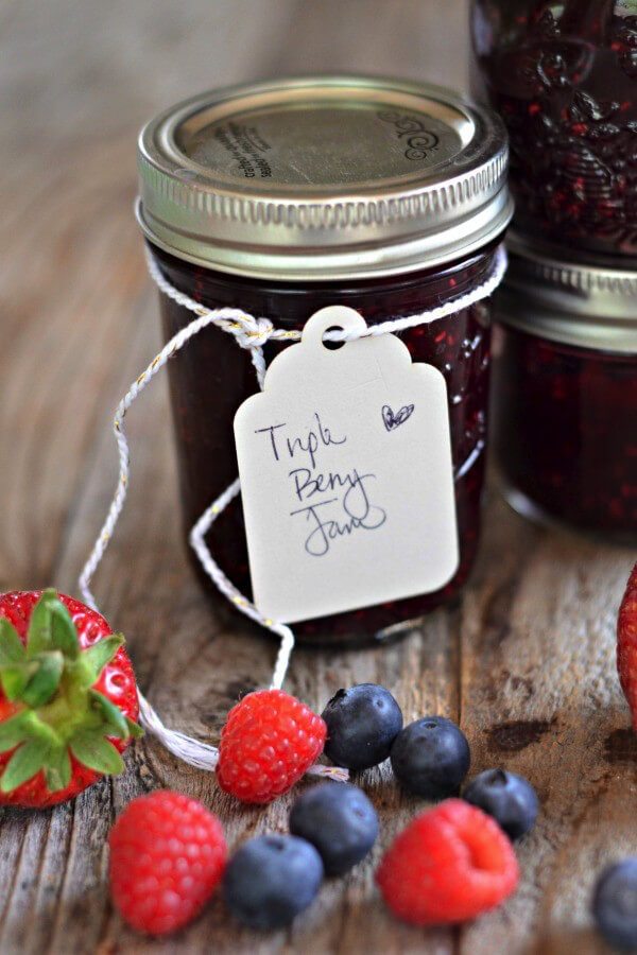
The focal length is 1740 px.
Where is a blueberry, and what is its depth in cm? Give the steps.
Location: (272, 881)
Edges: (231, 912), (313, 847)
Span in pixels = √((313 − 231)² + (912 − 847)²) = 105 px
True span ≈ 1.7 cm
Distance from the camera = focal length × true span / span in pixels = 1740 × 1.7 / 105 = 28.2 cm
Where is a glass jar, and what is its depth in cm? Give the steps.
Location: (321, 246)
Edges: (325, 81), (325, 641)
Span in pixels = 641 − 81 = 560 px
True span ≈ 10.7 cm
Distance from the camera = focal length × true span / span in pixels = 1740 × 10.7 / 560 = 33.2 cm
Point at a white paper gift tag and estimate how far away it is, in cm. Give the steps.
Location: (345, 475)
Edges: (339, 611), (351, 310)
Span in pixels = √((351 − 339)² + (611 − 310)²) = 301 px
True span ≈ 5.9 cm
Distance from the camera = focal length × true span / span in pixels = 1740 × 5.9 / 301 = 34.1 cm
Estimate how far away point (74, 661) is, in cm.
29.8
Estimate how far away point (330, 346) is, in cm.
33.2
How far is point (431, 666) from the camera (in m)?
0.36
